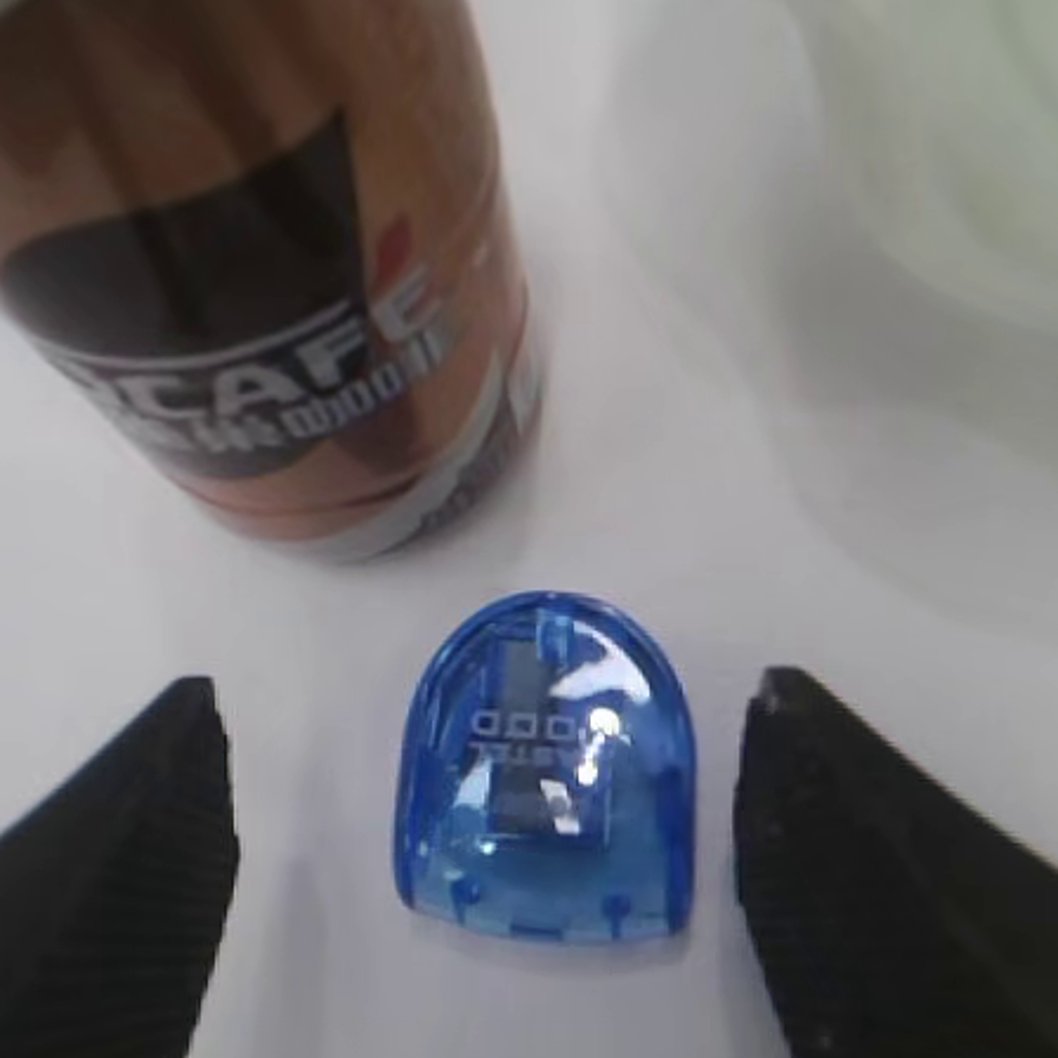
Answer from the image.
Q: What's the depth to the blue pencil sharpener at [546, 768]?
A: 14.1 cm
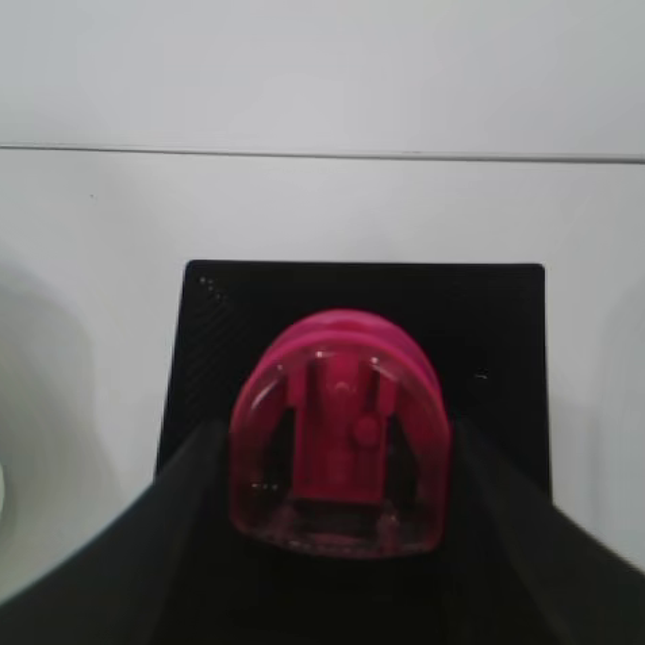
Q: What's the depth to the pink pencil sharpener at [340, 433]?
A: 10.8 cm
